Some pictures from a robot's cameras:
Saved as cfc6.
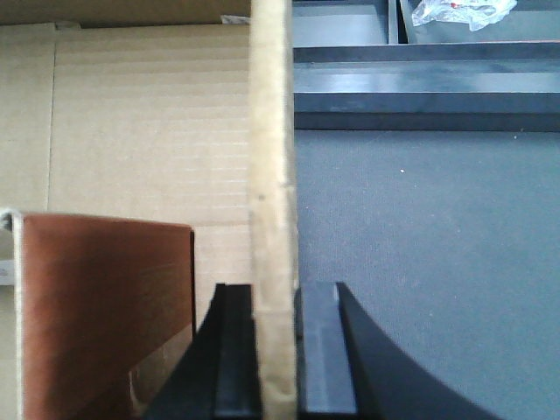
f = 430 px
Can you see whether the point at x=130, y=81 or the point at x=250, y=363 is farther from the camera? point at x=130, y=81
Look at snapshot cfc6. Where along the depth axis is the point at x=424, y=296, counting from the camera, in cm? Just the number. 53.4
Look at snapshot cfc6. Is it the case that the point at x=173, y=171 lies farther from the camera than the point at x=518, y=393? no
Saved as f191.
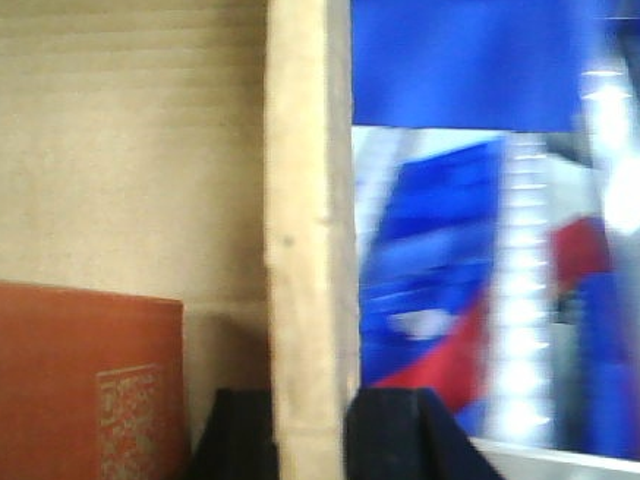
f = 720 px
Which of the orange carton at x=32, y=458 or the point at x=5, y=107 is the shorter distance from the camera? orange carton at x=32, y=458
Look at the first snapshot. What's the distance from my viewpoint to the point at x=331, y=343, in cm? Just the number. 8.6
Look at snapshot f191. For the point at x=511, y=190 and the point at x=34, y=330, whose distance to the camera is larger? point at x=511, y=190
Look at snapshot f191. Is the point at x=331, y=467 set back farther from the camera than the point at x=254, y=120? no
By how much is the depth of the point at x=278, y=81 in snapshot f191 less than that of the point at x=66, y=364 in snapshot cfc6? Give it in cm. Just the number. 3.9
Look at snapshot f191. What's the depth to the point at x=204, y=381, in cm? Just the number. 26.2
